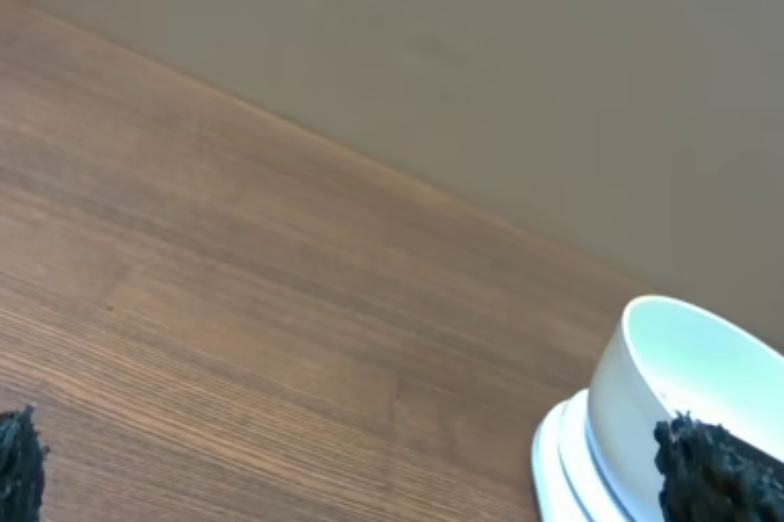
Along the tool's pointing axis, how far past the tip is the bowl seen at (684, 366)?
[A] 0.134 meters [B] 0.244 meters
B
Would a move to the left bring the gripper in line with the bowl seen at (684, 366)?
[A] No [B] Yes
A
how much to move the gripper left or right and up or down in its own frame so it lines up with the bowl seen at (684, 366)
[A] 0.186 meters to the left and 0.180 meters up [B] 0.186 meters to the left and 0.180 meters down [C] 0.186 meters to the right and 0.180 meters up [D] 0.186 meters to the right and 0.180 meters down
D
